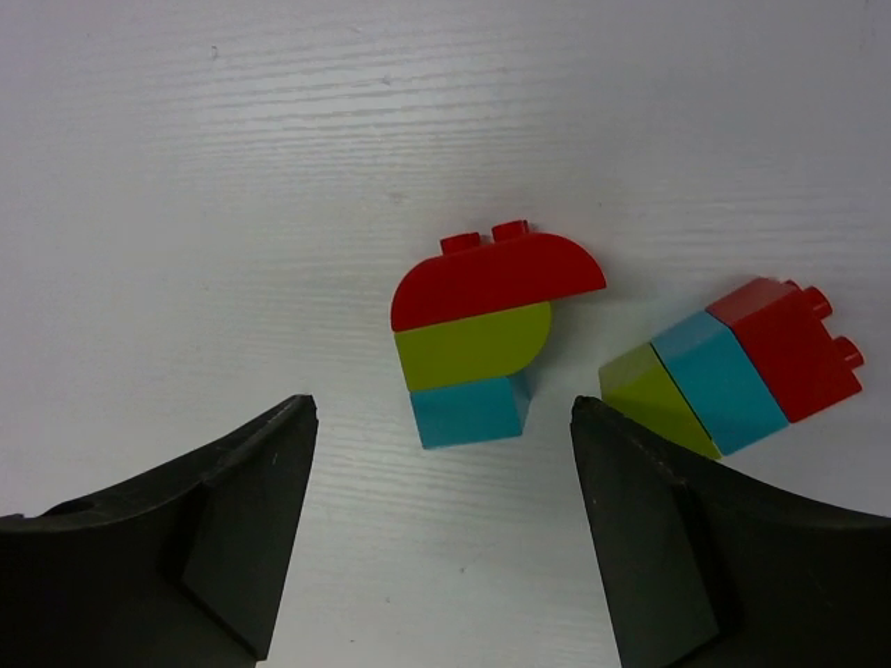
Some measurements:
Measure how far the red lego at pixel (774, 316) is from the gripper's fingertips. In cm, please. Format: JSON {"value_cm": 9.0}
The lime-green brick at pixel (638, 388) within 10 centimeters of the fingers' ends? Format: JSON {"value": true}
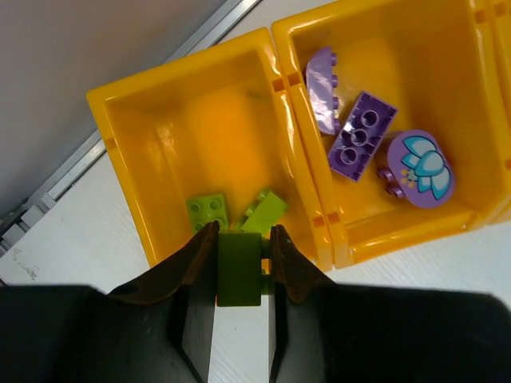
Measure how far the purple brick at pixel (355, 145) is from the gripper's fingertips. In cm, please. Format: JSON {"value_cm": 13.7}
The lime green brick at pixel (206, 209) within 30 centimeters of the fingers' ends? Format: JSON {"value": true}
